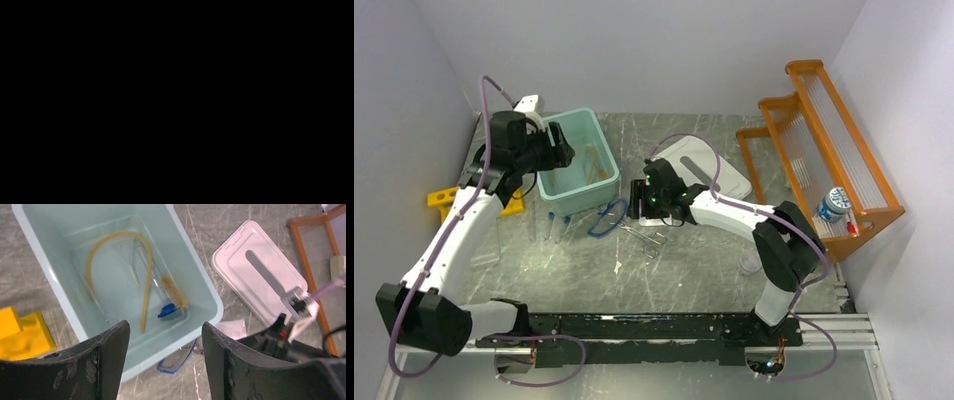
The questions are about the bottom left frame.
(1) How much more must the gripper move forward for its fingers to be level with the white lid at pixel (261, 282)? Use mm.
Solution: Around 277 millimeters.
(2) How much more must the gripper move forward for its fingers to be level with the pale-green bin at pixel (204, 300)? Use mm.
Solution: Around 121 millimeters.
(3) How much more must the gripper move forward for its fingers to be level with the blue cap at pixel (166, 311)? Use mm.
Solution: Around 137 millimeters.
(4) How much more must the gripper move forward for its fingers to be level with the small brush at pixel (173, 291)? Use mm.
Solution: Around 168 millimeters.
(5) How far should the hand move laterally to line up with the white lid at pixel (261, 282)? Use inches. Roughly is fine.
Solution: Right by 10 inches.
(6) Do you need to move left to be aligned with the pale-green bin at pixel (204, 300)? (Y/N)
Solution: N.
